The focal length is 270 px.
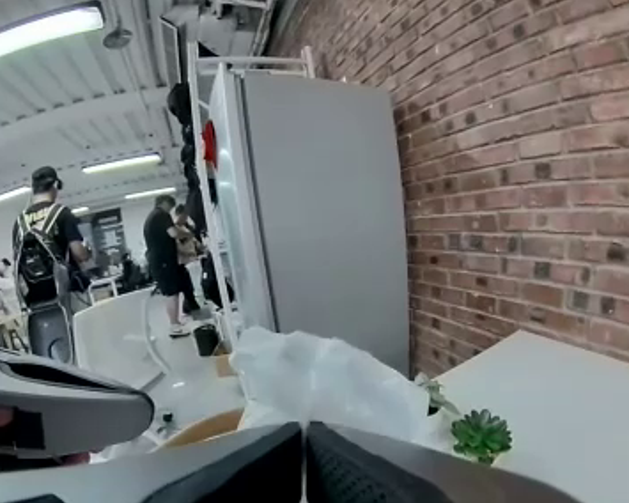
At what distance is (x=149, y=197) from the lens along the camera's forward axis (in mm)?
3856

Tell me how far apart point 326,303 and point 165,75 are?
3145 millimetres

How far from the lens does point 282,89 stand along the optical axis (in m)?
0.71

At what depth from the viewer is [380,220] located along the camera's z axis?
2.830ft

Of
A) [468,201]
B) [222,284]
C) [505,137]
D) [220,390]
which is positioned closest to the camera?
[505,137]

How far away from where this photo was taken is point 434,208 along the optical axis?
0.86 meters

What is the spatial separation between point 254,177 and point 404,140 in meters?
0.58

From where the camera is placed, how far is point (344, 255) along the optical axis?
0.81 m

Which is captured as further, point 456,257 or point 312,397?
point 456,257

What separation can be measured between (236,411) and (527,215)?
0.84 metres

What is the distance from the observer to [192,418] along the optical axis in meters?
1.38

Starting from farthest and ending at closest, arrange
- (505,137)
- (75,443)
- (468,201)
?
1. (468,201)
2. (505,137)
3. (75,443)

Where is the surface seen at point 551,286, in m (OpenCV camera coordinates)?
(0.582, 0.065, 0.531)

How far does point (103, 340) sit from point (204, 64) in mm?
1366

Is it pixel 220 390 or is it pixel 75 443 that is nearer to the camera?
pixel 75 443

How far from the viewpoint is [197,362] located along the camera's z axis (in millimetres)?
2167

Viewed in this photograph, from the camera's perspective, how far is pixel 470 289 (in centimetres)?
76.5

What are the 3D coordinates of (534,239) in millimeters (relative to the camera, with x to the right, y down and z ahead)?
(547, -45, 569)

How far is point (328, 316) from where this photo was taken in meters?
0.80

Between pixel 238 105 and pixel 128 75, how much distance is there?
276.6 cm

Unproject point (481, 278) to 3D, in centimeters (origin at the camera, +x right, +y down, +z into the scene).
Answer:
(49.8, 7.1, 72.7)

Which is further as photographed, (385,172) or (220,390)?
(220,390)

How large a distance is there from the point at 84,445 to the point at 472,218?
2.933 feet
